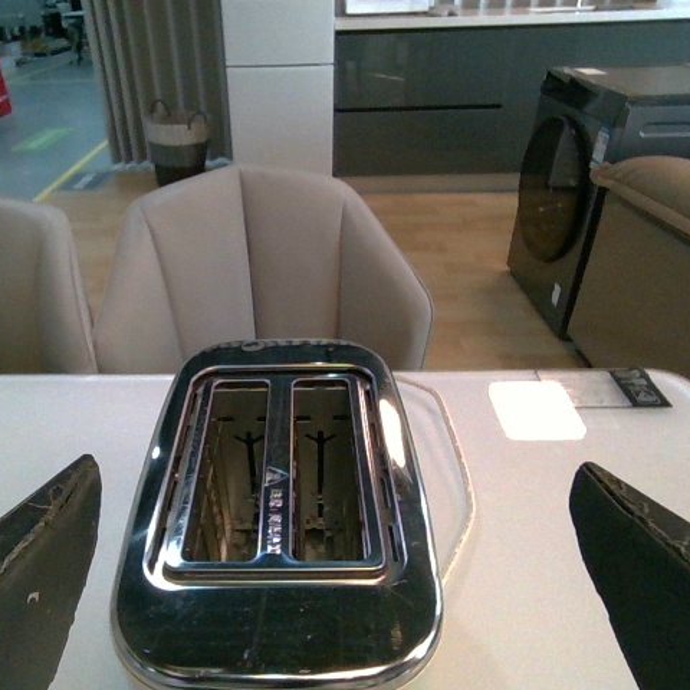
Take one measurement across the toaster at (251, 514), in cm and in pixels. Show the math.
True span ≈ 15.1 cm
Edge pixels: (130, 514), (429, 514)
Span in pixels = 429 − 130 = 299 px
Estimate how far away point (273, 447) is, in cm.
32.5
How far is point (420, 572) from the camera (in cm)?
25.7
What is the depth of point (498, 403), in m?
0.663
